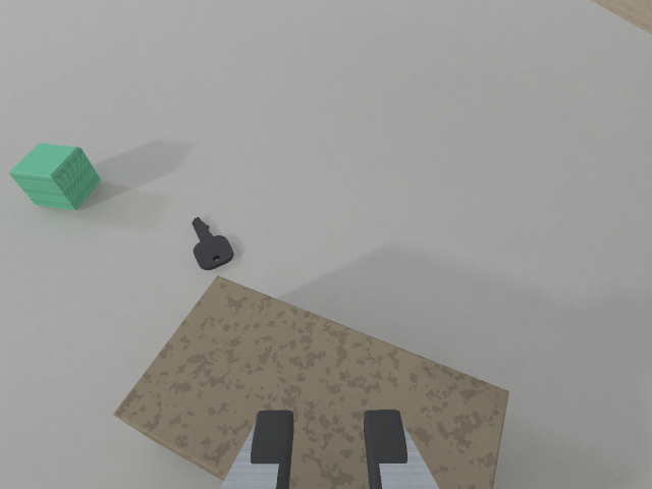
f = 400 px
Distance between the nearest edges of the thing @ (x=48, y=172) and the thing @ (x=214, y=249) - 78 millimeters
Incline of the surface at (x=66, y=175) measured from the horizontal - 90°
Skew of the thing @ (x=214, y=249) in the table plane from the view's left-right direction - 61°
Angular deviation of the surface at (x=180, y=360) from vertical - 90°
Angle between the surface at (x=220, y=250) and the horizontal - 1°
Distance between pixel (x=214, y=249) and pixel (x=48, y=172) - 108 millimeters
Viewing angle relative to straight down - 39°
